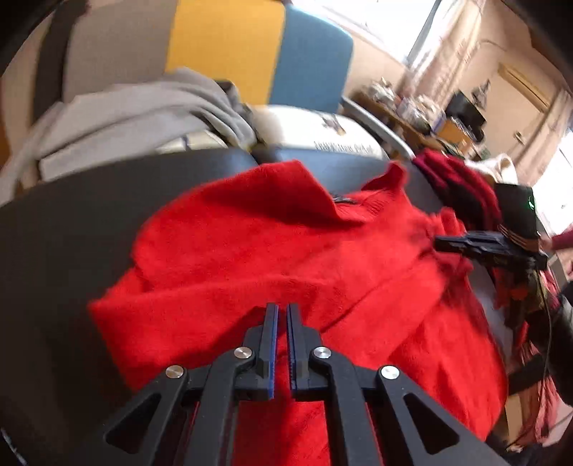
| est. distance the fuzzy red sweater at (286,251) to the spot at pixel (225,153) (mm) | 187 |
